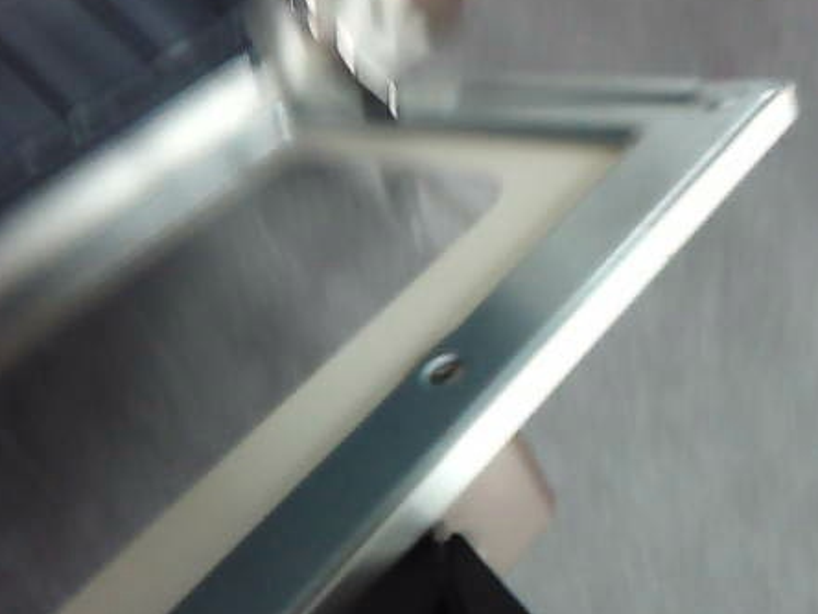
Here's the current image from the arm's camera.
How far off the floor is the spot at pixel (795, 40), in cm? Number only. 0.0
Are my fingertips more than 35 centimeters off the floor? No.
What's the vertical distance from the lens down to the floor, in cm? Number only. 26.8
